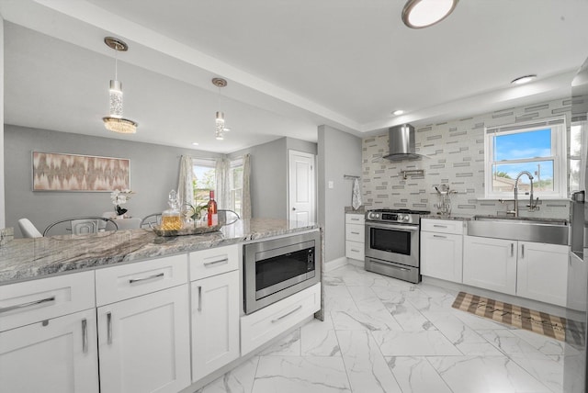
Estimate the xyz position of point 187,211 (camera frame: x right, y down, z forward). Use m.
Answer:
(-0.85, 0.12, 1.80)

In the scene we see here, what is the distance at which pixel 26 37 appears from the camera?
1.72 metres

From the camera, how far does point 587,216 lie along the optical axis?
2.59ft

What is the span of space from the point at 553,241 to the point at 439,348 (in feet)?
5.22

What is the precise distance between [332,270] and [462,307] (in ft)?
5.55

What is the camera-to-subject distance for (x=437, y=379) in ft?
4.68

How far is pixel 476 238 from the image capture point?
2.56 meters

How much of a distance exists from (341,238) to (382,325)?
1.84 m

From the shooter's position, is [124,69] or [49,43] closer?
[49,43]

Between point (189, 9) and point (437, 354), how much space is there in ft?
9.73

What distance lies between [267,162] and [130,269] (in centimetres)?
422

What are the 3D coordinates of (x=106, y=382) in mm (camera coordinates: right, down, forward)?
(-830, 822, 989)

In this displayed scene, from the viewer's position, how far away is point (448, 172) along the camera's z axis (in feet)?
10.8

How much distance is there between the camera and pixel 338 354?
165 centimetres

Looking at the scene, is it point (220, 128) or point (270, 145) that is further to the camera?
point (270, 145)

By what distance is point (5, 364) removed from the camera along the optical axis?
0.78 metres

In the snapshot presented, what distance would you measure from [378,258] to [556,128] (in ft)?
8.50

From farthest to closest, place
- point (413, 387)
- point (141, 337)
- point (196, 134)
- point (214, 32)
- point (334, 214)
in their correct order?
point (196, 134) → point (334, 214) → point (214, 32) → point (413, 387) → point (141, 337)

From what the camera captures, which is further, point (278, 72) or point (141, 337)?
point (278, 72)

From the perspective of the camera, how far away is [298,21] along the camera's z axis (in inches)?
62.6

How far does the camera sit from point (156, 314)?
1.12 m

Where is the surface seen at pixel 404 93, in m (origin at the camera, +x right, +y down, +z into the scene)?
(1.34, -1.25, 2.71)

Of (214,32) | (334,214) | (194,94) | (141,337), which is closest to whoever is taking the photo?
(141,337)
